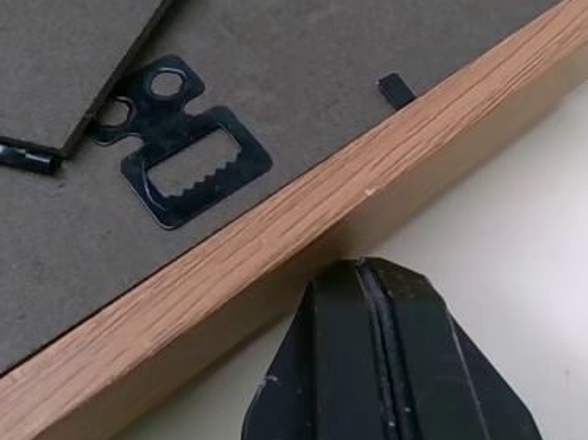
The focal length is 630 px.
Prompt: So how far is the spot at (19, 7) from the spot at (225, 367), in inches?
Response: 2.8

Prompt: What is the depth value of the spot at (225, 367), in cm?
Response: 10.0

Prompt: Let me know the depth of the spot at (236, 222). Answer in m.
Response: 0.089

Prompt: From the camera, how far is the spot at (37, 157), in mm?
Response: 93

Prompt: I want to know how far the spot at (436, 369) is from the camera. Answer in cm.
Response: 6.5

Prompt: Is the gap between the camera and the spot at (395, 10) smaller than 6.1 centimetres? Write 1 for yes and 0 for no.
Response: 0

